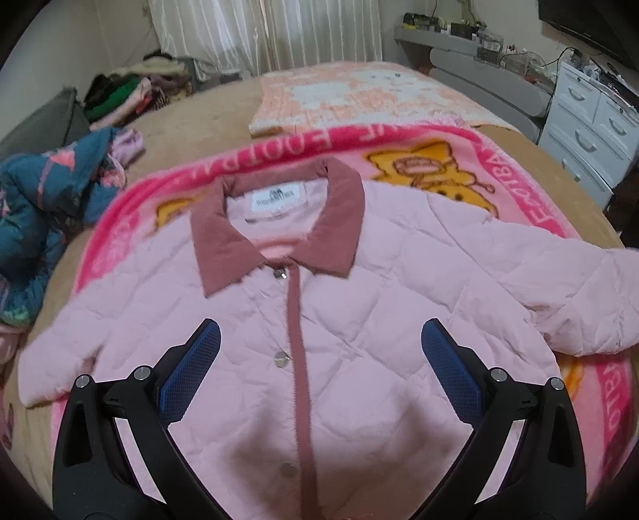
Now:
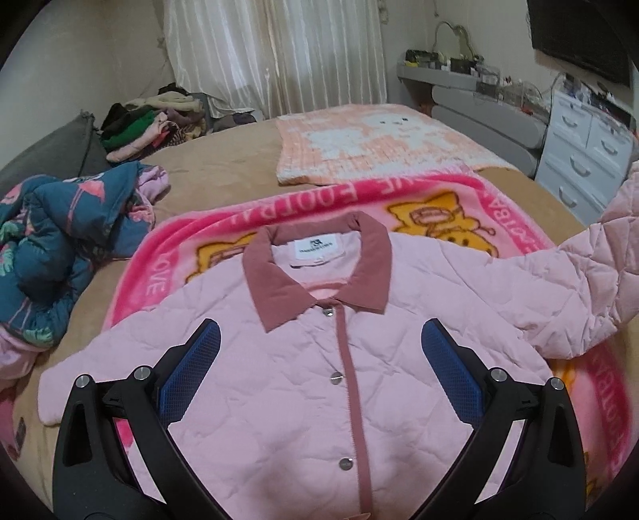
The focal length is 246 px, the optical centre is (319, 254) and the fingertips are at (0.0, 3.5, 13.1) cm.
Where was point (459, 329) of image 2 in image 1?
[448, 303]
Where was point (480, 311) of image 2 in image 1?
[476, 281]
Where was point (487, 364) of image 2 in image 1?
[487, 362]
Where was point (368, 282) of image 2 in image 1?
[330, 237]
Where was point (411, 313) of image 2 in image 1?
[385, 279]
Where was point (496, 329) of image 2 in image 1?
[496, 308]
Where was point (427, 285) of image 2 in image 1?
[408, 244]
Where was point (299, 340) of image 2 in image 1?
[241, 308]
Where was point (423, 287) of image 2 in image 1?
[402, 246]
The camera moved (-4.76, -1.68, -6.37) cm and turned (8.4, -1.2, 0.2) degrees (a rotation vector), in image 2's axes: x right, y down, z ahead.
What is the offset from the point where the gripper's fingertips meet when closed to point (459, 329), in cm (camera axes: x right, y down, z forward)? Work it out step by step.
Match in image 1: (448, 303)
Lens distortion: too large to triangulate
Depth ≈ 25.5 cm
Right of the camera ≈ 17.2 cm
Down from the camera ≈ 9.0 cm
From the fingertips = (right, down, depth) − fingertips = (17.2, 9.0, 25.5) − (0.0, 3.5, 13.1) = (17.2, 5.5, 12.4) cm
Would closing now pinch that exact spot? no
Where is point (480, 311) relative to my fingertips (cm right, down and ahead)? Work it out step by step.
Match in image 1: (476, 281)
Lens distortion: too large to triangulate
Depth ≈ 25.9 cm
Right of the camera ≈ 20.5 cm
Down from the camera ≈ 7.1 cm
From the fingertips = (right, down, depth) − fingertips = (20.5, 7.1, 25.9) − (0.0, 3.5, 13.1) = (20.5, 3.6, 12.8) cm
Would closing now pinch that exact spot? no
